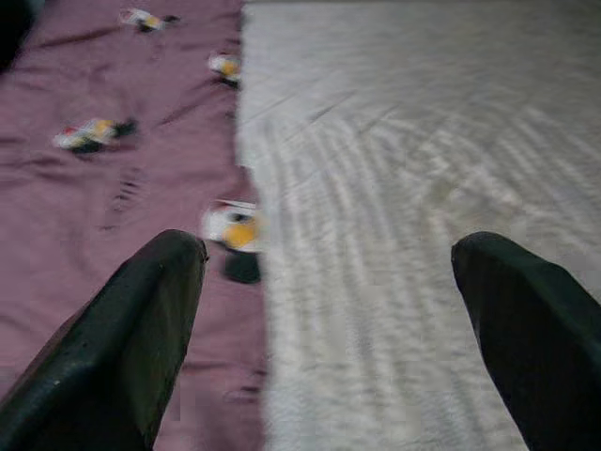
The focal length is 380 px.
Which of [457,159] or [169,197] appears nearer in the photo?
[169,197]

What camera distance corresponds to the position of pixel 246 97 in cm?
77.2

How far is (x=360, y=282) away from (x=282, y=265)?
9.6 cm

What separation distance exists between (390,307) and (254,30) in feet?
2.92

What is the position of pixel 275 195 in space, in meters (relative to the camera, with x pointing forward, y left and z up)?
(0.561, 0.038, 0.039)

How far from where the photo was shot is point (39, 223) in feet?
1.60

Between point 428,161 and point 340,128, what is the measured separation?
16.7 centimetres

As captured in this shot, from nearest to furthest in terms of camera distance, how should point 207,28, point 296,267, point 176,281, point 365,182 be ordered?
point 176,281
point 296,267
point 365,182
point 207,28

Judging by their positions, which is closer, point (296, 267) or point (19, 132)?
point (296, 267)

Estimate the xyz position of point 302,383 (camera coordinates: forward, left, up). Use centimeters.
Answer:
(37.1, -0.1, -15.5)

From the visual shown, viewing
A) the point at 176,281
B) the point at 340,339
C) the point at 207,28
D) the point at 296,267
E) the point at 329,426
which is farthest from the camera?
the point at 207,28

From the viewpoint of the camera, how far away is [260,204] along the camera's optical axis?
547mm

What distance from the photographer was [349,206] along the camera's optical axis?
548 mm

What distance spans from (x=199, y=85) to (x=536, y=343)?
769mm

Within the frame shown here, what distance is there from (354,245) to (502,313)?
41.6 centimetres

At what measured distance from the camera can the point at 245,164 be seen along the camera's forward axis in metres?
0.60

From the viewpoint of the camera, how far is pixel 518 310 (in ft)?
0.25

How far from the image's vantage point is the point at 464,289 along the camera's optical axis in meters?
0.10

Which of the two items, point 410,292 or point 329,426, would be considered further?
point 410,292

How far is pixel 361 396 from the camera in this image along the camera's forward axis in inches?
14.35

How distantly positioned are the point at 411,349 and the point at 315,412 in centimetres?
11.8

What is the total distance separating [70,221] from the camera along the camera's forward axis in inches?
19.29

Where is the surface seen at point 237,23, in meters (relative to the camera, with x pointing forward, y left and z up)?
(0.986, 0.165, 0.513)
